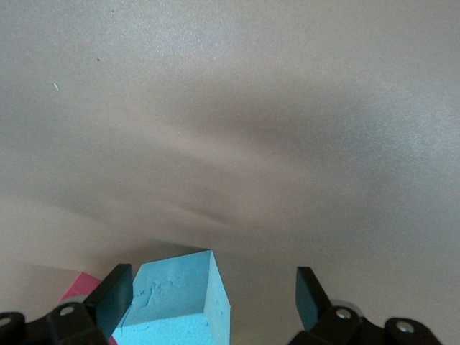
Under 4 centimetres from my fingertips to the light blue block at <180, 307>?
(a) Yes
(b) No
a
